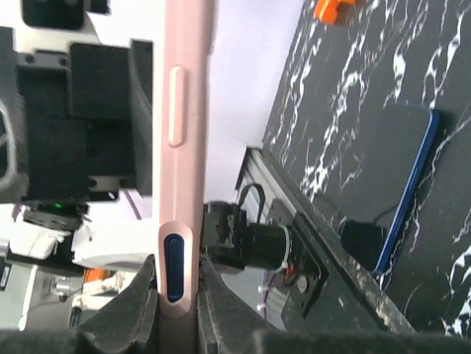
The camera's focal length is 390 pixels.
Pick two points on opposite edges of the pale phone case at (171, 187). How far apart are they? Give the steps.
Physical span ≈ 1.2 cm
Endpoints: (153, 186), (203, 189)
Span in pixels = sqrt((203 - 153)^2 + (189 - 186)^2) = 50 px
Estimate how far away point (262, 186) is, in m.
0.686
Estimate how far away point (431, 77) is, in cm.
31.4
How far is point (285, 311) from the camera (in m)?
0.514
